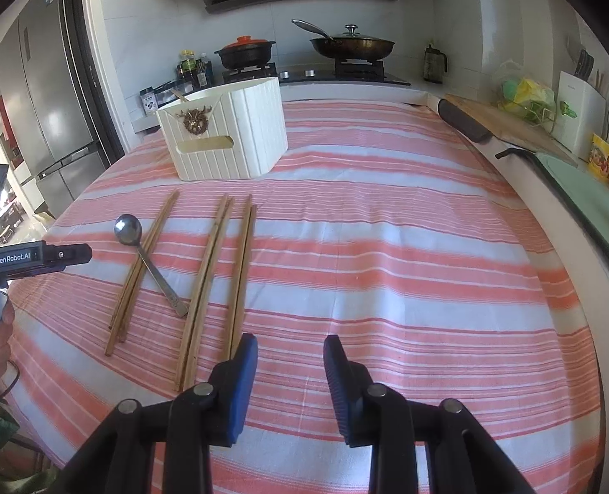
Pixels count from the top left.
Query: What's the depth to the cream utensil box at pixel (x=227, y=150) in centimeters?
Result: around 30.9 cm
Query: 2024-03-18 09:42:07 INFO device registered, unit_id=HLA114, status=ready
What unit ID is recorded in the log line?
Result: The unit ID is HLA114.
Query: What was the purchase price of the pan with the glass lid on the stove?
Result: The price of the pan cannot be determined from this photo.
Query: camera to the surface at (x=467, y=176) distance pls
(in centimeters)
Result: around 31.6 cm
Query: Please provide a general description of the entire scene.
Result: The photo shows a kitchen in which a surface covered by a striped cloth holds wooden sticks, a spoon and a pale ribbed container. Behind it, cookware rests on a stove, with a refrigerator to the left and a counter holding various items to the right. Dark gripper fingers are visible at the bottom edge.
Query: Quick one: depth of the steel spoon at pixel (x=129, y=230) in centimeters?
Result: around 24.7 cm
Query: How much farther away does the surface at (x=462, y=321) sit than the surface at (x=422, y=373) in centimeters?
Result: around 2.4 cm
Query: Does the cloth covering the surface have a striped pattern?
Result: Yes, the cloth has a striped pattern.
